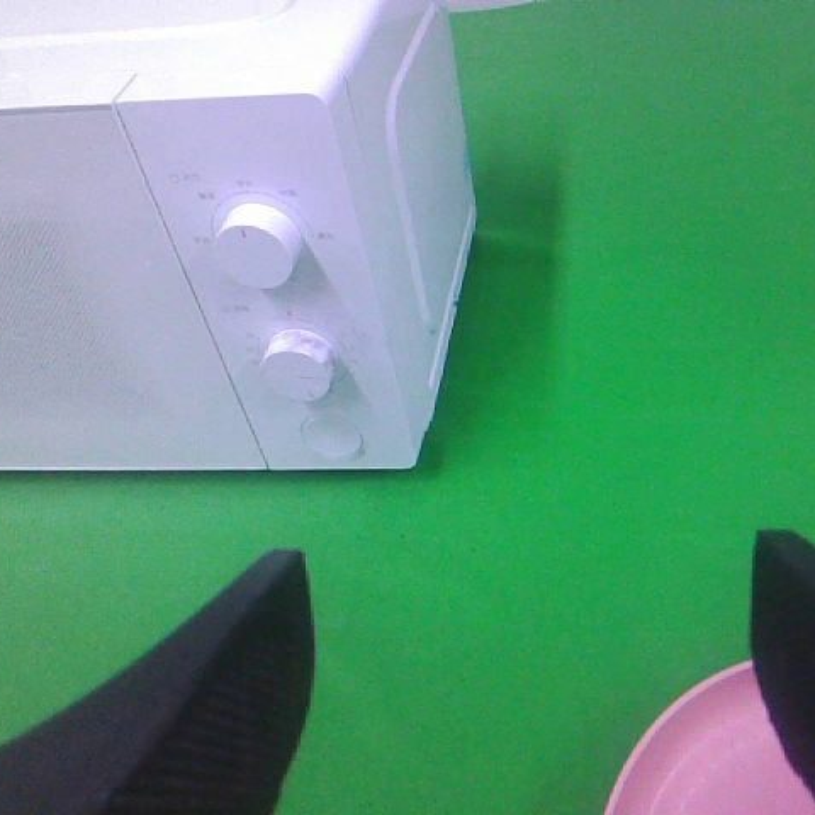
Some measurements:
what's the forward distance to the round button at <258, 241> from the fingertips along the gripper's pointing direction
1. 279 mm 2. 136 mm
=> 1.
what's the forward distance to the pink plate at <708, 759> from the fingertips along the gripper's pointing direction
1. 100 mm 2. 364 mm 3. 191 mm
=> 3.
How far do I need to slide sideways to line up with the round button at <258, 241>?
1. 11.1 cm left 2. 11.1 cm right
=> 1.
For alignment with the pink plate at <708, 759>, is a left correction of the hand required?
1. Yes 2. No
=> 2.
